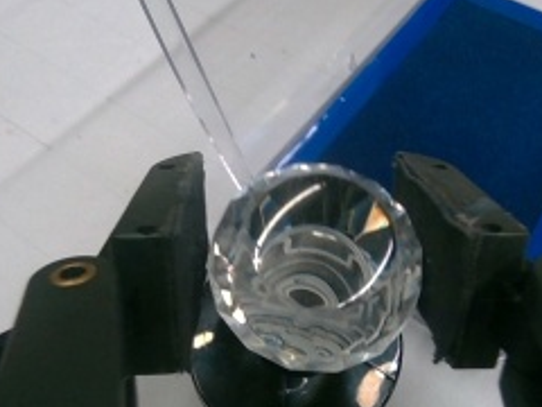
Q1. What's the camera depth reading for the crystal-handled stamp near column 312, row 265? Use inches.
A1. About 3.4 in.

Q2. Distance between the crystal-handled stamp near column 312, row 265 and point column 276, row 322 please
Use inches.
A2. About 0.5 in.

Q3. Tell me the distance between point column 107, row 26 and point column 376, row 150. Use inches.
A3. About 5.2 in.

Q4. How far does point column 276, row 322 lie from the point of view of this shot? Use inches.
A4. About 3.2 in.

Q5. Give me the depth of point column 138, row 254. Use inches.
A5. About 3.1 in.

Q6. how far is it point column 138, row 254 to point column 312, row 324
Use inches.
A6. About 1.2 in.

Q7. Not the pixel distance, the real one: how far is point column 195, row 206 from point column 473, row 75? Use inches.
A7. About 5.1 in.

